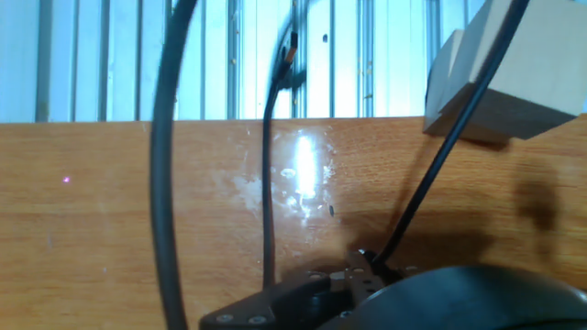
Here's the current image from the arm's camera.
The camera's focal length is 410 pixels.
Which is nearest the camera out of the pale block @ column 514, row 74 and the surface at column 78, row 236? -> the pale block @ column 514, row 74
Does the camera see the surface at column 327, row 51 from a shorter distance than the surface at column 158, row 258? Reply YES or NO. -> NO
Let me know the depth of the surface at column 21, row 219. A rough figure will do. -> 29 centimetres
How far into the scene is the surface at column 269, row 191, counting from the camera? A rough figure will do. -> 28 centimetres
